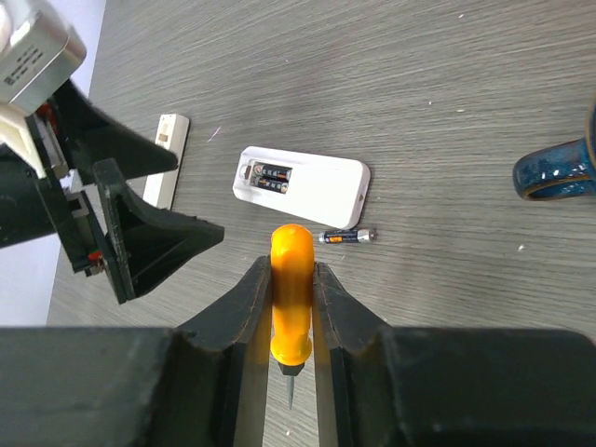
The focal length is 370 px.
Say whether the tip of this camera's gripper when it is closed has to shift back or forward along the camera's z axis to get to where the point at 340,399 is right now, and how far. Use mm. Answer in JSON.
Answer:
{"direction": "back", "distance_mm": 93}

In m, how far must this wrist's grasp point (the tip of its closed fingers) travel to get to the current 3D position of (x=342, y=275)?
0.12

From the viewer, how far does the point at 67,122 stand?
0.24 metres

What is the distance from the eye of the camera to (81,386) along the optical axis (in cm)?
3.0

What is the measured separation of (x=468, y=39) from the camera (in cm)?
22.8

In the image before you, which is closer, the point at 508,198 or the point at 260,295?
the point at 260,295

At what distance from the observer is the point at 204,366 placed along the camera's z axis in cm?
4.5

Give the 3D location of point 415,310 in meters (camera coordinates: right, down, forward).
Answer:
(0.073, 0.055, 0.227)

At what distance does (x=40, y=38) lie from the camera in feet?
0.48

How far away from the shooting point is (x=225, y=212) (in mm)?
362

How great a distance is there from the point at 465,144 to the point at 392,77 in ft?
0.25

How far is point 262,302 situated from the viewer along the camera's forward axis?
9.6 cm

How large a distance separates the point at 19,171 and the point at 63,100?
0.06 meters

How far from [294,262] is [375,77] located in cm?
19.6

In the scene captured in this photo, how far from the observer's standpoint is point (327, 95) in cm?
29.8

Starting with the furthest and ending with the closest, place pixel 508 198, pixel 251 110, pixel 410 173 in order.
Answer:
pixel 251 110 → pixel 410 173 → pixel 508 198

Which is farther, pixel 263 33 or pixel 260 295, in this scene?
pixel 263 33

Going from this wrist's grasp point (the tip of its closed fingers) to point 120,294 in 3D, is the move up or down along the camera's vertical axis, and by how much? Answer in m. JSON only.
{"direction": "down", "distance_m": 0.026}

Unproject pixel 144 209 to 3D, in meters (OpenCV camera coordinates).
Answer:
(-0.086, -0.008, 0.202)

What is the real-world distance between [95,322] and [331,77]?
47.1cm

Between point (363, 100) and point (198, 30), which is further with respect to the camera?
point (198, 30)

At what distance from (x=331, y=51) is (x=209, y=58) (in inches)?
7.30

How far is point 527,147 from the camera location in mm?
199

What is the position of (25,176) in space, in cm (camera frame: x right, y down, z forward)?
(-14.7, -2.5, 19.4)

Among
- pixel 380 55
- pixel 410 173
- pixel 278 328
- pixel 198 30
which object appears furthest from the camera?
pixel 198 30

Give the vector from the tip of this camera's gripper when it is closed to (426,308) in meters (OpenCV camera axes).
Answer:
(0.081, 0.035, 0.074)
